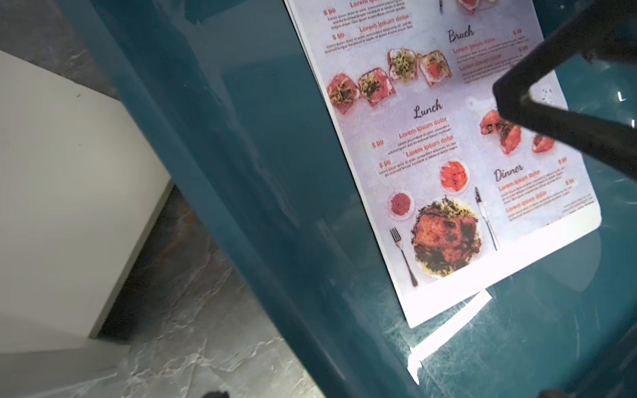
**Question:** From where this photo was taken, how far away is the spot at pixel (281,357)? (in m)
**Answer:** 0.178 metres

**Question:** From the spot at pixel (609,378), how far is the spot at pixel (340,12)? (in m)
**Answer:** 0.256 metres

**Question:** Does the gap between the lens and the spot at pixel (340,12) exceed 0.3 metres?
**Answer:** no

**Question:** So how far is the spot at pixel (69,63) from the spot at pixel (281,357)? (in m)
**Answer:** 0.164 metres

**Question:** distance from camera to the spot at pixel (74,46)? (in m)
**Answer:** 0.184 metres

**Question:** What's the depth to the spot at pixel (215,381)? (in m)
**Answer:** 0.176 metres

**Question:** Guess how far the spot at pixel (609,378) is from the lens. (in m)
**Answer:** 0.179 metres

